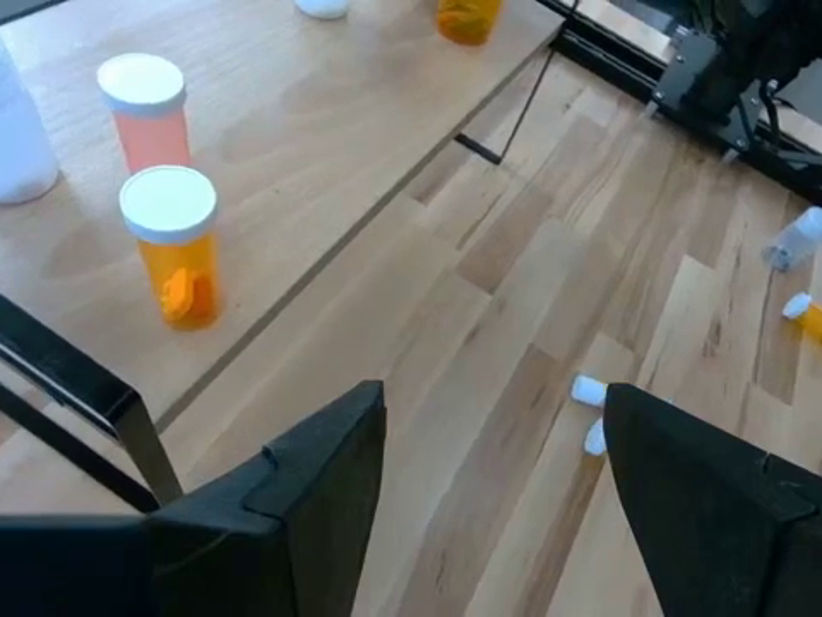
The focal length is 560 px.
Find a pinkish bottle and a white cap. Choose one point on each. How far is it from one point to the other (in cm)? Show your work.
Pinkish bottle: pixel (141, 83), depth ~ 18.5 cm
White cap: pixel (168, 196), depth ~ 16.4 cm
Offset in the image plane ~ 4.7 cm
Depth offset = 18.5 - 16.4 = 2.1 cm
Straight-line distance = sqrt(offset in the image plane**2 + depth offset**2) = sqrt(4.7**2 + 2.1**2) = 5.1 cm
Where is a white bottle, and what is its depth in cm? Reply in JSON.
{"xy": [812, 230], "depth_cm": 52.6}
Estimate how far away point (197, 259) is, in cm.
17.6
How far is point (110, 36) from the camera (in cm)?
27.6
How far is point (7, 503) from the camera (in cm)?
28.6
